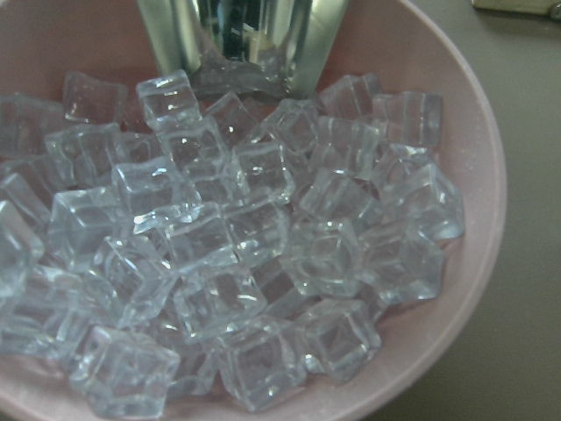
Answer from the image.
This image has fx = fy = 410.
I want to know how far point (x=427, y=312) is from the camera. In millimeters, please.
127

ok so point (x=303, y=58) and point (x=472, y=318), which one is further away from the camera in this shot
point (x=472, y=318)

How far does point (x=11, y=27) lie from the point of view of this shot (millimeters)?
172

